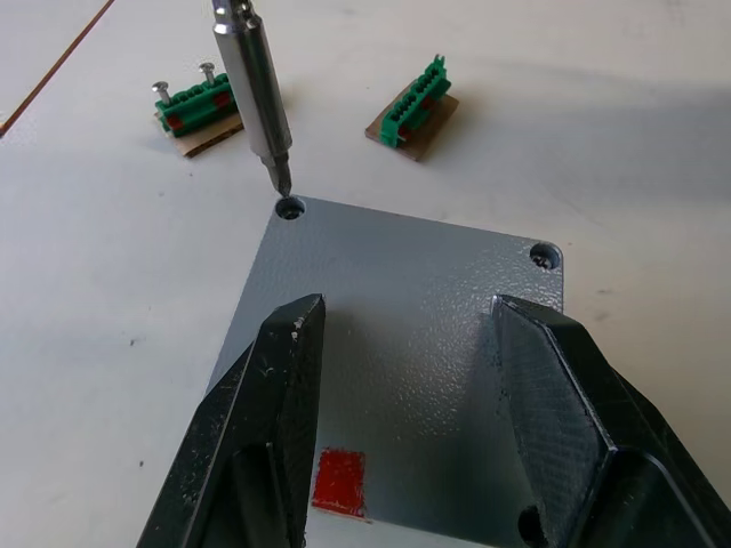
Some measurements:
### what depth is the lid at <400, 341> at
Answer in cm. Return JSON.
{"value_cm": 9}

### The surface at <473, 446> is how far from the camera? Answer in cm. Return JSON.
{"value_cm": 8}

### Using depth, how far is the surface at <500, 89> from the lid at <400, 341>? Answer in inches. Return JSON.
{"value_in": 7}

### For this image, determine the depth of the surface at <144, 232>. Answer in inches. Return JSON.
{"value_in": 7}

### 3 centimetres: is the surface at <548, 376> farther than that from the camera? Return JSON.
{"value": true}

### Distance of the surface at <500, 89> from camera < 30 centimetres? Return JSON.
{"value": true}

